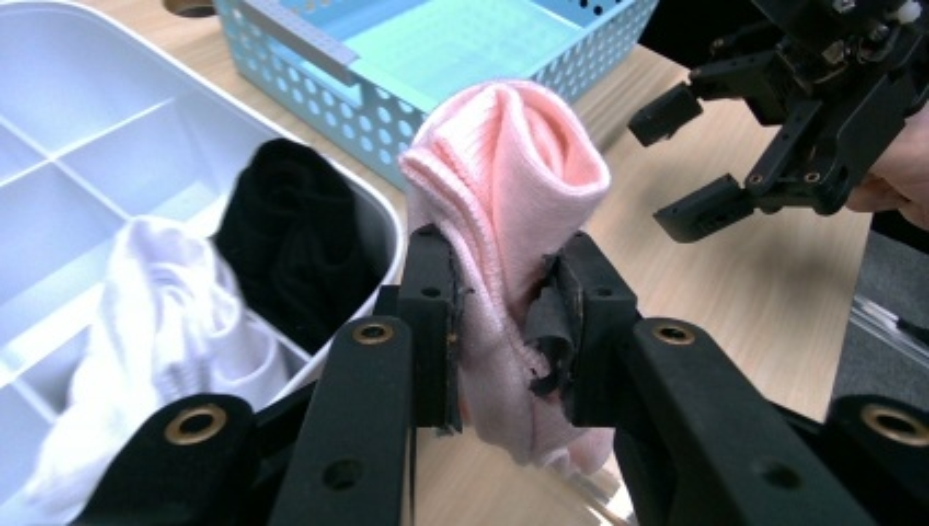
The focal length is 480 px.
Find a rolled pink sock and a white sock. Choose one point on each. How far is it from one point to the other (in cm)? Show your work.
Rolled pink sock: at (515, 198), depth ≈ 8.9 cm
White sock: at (154, 296), depth ≈ 15.3 cm
Gap across the image ≈ 11.2 cm
Depth gap = 15.3 - 8.9 = 6.4 cm
Total distance = √(gap across the image² + depth gap²) = √(11.2² + 6.4²) = 12.9 cm
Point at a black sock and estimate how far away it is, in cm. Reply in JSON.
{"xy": [288, 231], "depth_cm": 18.2}
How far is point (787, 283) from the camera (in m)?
0.300
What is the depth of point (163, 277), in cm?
16.0
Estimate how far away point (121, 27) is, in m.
0.221
